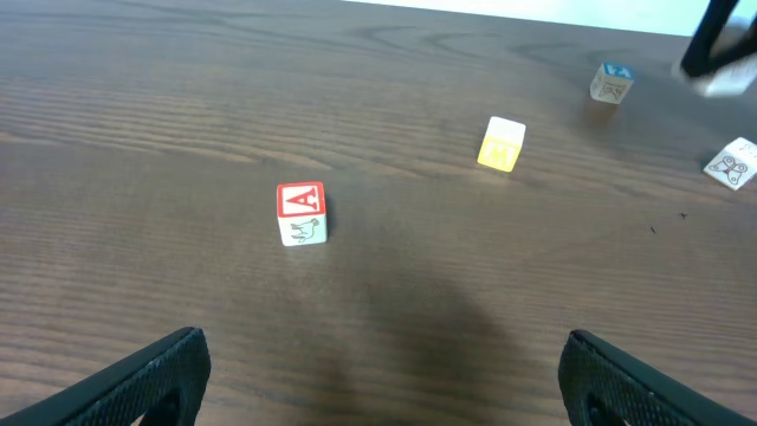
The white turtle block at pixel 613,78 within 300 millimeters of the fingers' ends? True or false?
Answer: False
